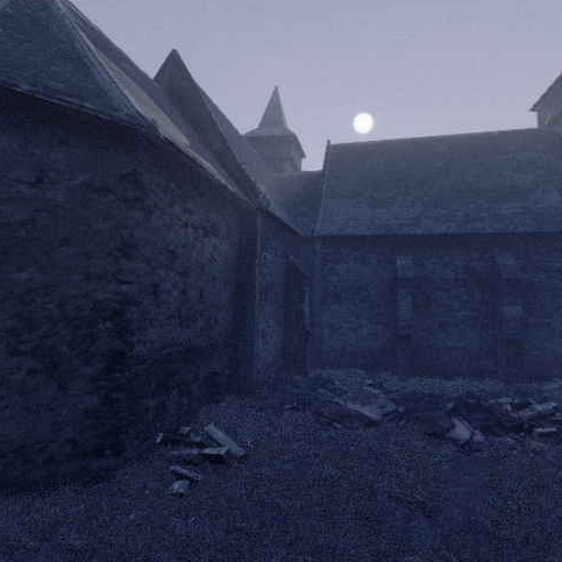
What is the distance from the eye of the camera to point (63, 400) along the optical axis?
694 centimetres

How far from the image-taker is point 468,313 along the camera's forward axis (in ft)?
56.2

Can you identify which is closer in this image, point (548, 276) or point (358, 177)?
point (548, 276)

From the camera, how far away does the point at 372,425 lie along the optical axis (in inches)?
428

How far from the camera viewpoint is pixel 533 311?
16440mm

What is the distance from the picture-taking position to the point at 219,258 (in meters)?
11.8

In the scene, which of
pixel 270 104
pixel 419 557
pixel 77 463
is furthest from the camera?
pixel 270 104

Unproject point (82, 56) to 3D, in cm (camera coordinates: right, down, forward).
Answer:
(-430, -488, 788)

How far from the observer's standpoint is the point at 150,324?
27.3 feet

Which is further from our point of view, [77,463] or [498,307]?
[498,307]

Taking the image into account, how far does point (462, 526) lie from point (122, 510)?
18.5 ft

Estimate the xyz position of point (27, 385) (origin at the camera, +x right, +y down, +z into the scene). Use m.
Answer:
(-4.43, 1.81, 6.64)

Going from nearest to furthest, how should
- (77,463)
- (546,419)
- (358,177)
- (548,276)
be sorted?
(77,463)
(546,419)
(548,276)
(358,177)

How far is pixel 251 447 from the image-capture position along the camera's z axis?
8.59 metres

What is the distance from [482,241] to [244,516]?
51.7 ft

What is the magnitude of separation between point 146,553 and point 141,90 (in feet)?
34.0

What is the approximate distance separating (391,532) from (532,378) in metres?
14.1

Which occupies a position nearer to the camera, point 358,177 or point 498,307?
point 498,307

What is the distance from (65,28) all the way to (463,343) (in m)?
18.1

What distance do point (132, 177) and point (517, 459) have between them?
10.2m

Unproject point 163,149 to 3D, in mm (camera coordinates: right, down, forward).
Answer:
(-2754, -3103, 8628)

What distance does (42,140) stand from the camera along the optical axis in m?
6.78

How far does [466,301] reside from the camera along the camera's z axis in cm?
1716
